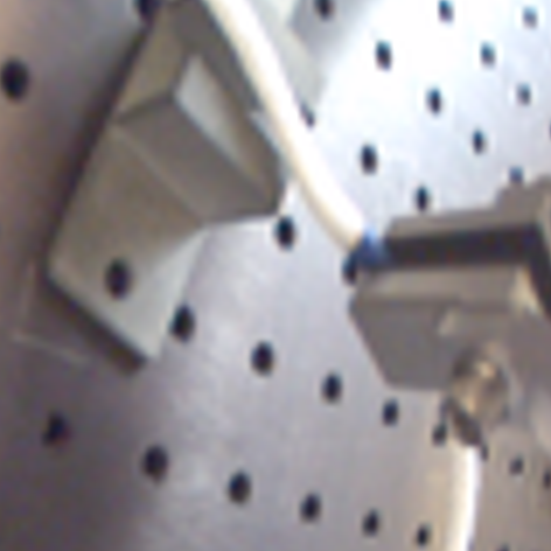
The point at 184,45 sits 6 inches from the camera.
Along the optical axis, the point at 526,80 is offset behind the point at 261,184 by 5 inches.
The distance between the camera and the angled grey metal clip fixture @ 142,163 comes out to 6 inches.
The actual distance between the point at 261,184 and the angled grey metal clip fixture @ 142,163 is close to 1 inch.
The distance between the camera and the point at 191,463 comes out to 7 inches.
In camera coordinates, the point at 149,254 has a depth of 6 inches.
The camera is separated from the point at 80,387 by 6 inches.
